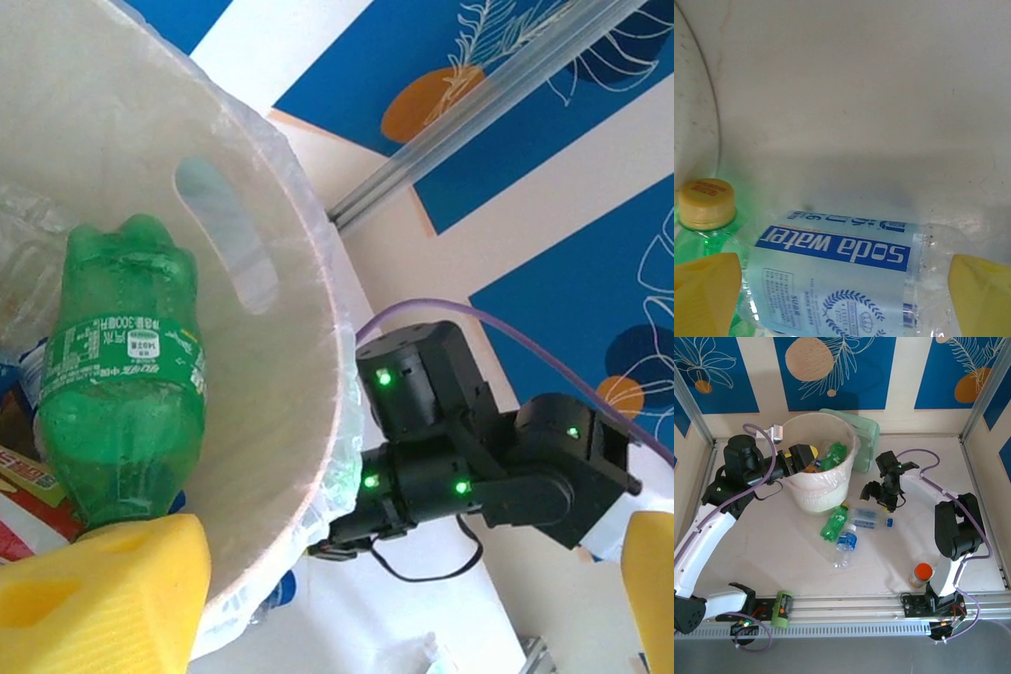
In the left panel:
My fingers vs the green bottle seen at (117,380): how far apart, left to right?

left: 10.4cm

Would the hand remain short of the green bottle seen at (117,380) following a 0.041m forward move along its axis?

yes

